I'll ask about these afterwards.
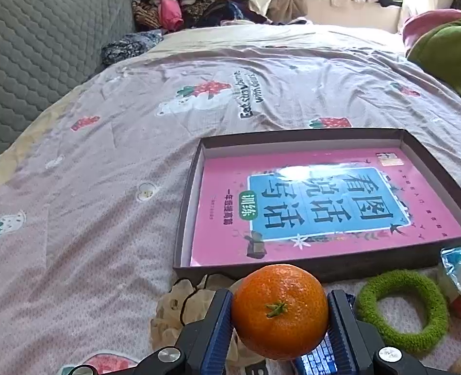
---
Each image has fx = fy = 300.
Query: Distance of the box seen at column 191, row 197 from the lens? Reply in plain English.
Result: The box seen at column 191, row 197 lies at roughly 32.3 centimeters from the camera.
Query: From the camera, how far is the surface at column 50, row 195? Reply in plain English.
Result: The distance between the lens and the surface at column 50, row 195 is 38.2 centimeters.
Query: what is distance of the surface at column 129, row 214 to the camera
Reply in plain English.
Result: The z-distance from the camera to the surface at column 129, row 214 is 32.9 centimeters.
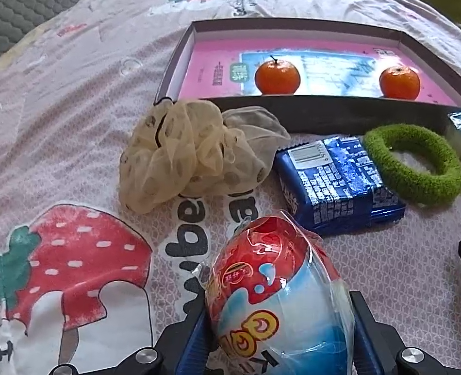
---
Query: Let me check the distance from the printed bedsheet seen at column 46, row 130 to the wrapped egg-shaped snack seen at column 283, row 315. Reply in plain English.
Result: Straight-line distance, the printed bedsheet seen at column 46, row 130 to the wrapped egg-shaped snack seen at column 283, row 315: 27.7 centimeters.
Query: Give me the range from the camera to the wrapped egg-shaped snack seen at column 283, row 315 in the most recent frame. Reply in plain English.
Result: The wrapped egg-shaped snack seen at column 283, row 315 in the most recent frame appears at a camera distance of 7.6 centimeters.
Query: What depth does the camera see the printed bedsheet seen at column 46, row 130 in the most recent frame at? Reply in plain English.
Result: From the look of it, the printed bedsheet seen at column 46, row 130 in the most recent frame is 24.8 centimeters from the camera.
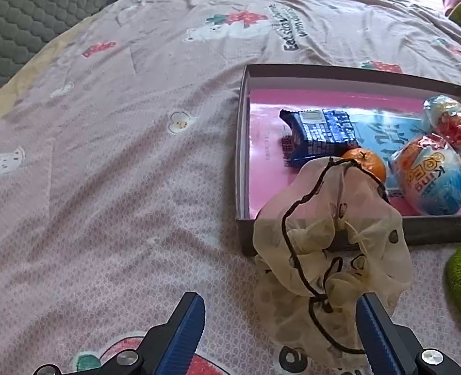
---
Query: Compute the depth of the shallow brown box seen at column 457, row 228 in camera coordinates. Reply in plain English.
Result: From the viewpoint of this photo, the shallow brown box seen at column 457, row 228 is 16.5 centimeters away.
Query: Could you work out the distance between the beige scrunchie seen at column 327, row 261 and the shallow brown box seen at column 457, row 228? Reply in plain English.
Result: The shallow brown box seen at column 457, row 228 lies at a distance from the beige scrunchie seen at column 327, row 261 of about 11.0 centimeters.
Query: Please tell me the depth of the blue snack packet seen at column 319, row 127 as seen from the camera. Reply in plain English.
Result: From the look of it, the blue snack packet seen at column 319, row 127 is 23.9 centimeters from the camera.
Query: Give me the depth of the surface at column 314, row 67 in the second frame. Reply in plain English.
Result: The z-distance from the camera to the surface at column 314, row 67 in the second frame is 29.4 centimeters.
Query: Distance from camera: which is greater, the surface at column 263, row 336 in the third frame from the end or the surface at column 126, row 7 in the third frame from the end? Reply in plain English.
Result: Of the surface at column 263, row 336 in the third frame from the end and the surface at column 126, row 7 in the third frame from the end, the more distant from the viewpoint is the surface at column 126, row 7 in the third frame from the end.
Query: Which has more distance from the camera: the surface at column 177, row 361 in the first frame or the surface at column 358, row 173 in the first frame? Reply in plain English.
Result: Of the surface at column 358, row 173 in the first frame and the surface at column 177, row 361 in the first frame, the camera is farther from the surface at column 358, row 173 in the first frame.
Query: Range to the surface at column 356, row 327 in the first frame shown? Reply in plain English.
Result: The surface at column 356, row 327 in the first frame shown is at a depth of 8.2 centimeters.
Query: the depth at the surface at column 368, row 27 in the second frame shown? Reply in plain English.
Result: Measured from the camera, the surface at column 368, row 27 in the second frame shown is 34.8 centimeters away.
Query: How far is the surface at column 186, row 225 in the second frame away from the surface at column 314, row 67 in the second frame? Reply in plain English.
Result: As the crow flies, the surface at column 186, row 225 in the second frame to the surface at column 314, row 67 in the second frame is 22.9 centimeters.
